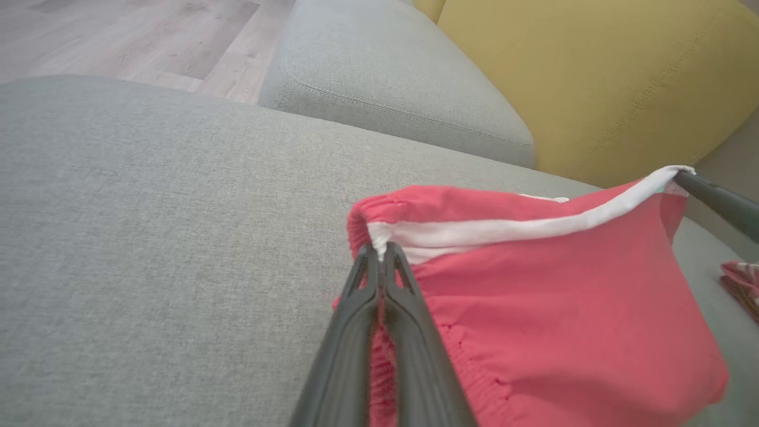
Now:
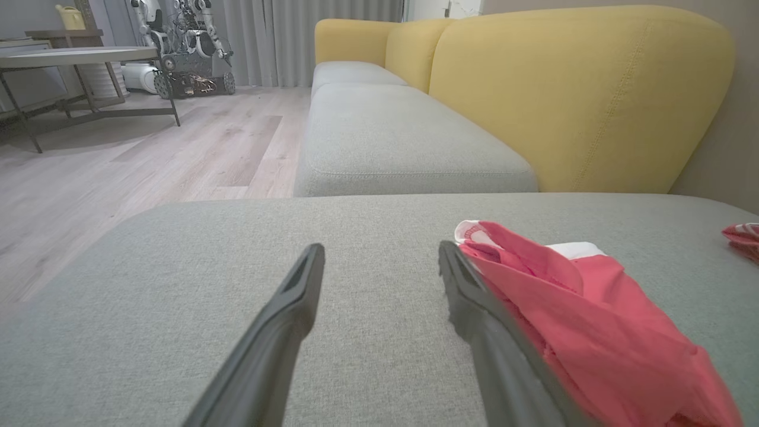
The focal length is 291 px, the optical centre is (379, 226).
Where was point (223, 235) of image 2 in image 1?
[140, 137]
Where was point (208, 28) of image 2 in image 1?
out of view
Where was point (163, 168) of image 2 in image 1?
[97, 31]
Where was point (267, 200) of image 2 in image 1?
[219, 101]
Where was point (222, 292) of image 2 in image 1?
[119, 230]
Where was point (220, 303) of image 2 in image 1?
[111, 249]
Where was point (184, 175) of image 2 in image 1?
[122, 47]
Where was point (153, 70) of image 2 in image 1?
out of view
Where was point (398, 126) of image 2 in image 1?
[402, 50]
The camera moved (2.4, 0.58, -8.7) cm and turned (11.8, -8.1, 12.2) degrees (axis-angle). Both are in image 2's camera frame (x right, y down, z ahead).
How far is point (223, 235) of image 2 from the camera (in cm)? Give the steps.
Match in image 1: (140, 137)
Lens distortion: too large to triangulate
Depth by eye ≈ 33.4 cm
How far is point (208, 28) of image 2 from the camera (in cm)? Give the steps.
Match in image 1: out of view, so can't triangulate
Depth by eye ≈ 261.5 cm
